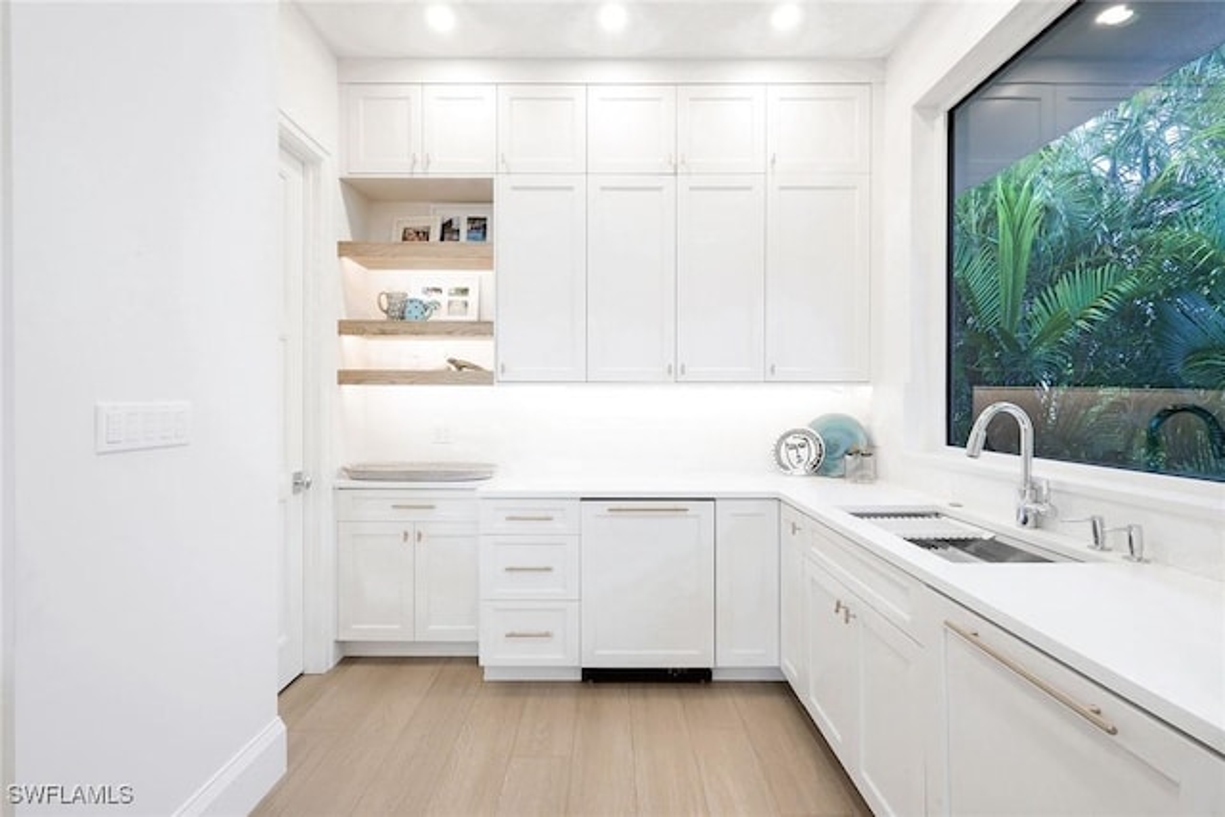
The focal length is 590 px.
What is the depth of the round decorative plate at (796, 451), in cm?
310.4
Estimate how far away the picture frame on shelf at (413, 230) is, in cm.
327.0
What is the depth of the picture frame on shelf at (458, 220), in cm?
323.2
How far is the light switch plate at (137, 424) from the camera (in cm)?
140.9
